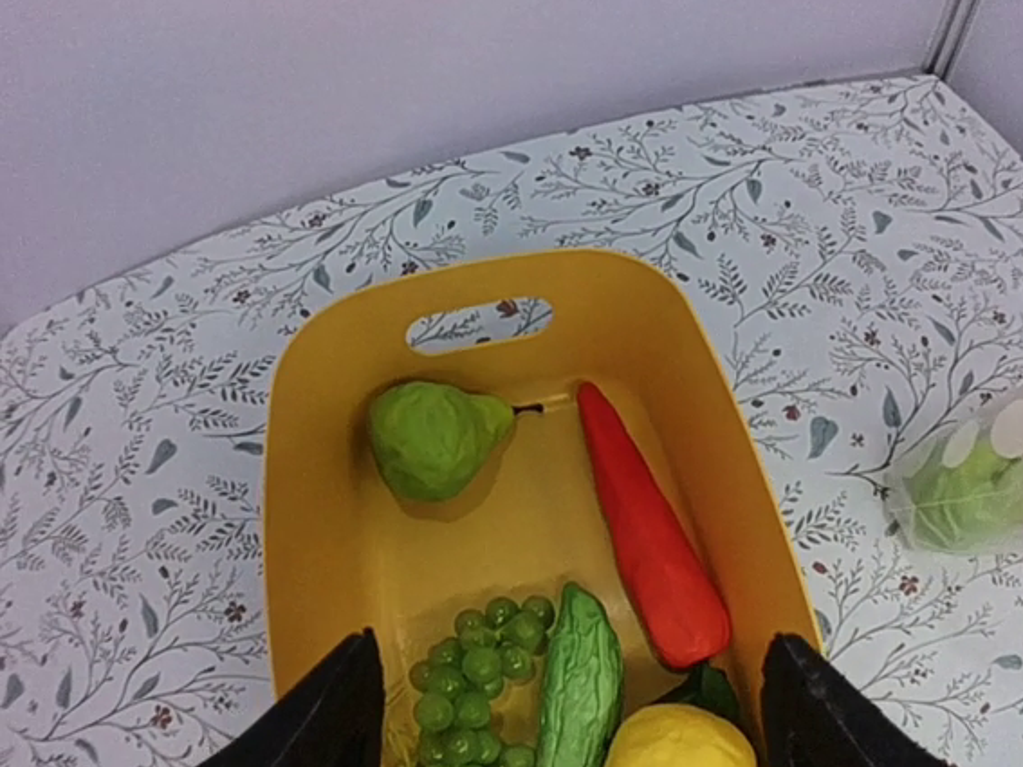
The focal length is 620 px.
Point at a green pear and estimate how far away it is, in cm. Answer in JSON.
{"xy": [435, 432], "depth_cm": 31.2}
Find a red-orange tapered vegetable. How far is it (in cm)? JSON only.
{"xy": [679, 607], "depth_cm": 28.7}
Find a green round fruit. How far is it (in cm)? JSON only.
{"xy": [435, 711], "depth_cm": 24.5}
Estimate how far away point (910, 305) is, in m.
0.436
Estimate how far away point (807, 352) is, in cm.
41.4
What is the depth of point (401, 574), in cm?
33.0
